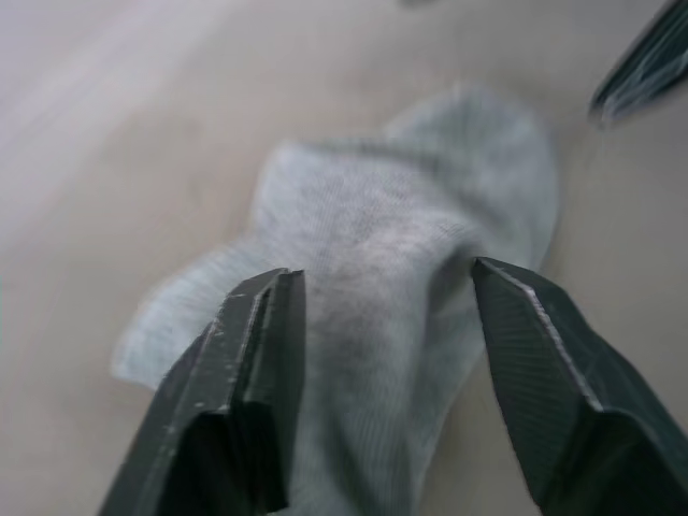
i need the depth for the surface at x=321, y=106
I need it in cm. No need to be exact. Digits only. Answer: 18
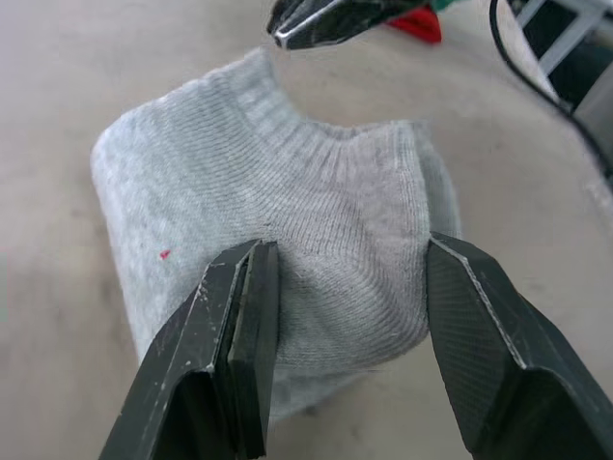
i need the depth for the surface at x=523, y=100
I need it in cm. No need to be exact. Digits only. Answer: 25
